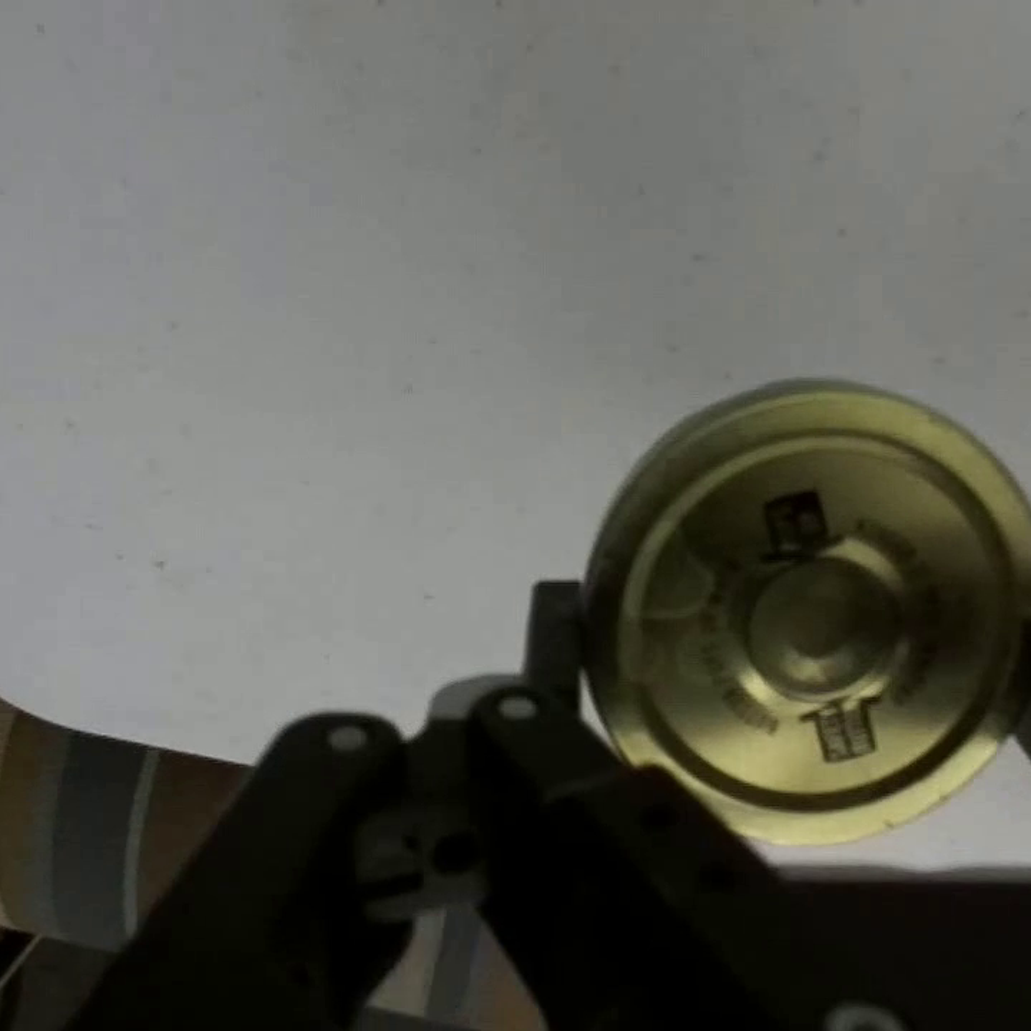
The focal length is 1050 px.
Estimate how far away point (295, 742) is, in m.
0.112
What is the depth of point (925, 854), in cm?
25.4
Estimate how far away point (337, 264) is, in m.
0.196
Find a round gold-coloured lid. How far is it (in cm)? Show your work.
Position in the image: (819, 577)
Edges: (624, 484), (1008, 732)
Size in the image = √((1008 − 624)² + (732 − 484)²) = 457 px
Real size ≈ 6.5 cm
Distance = focal length × real size ÷ size in the image = 1050 × 6.5 ÷ 457 = 14.9 cm
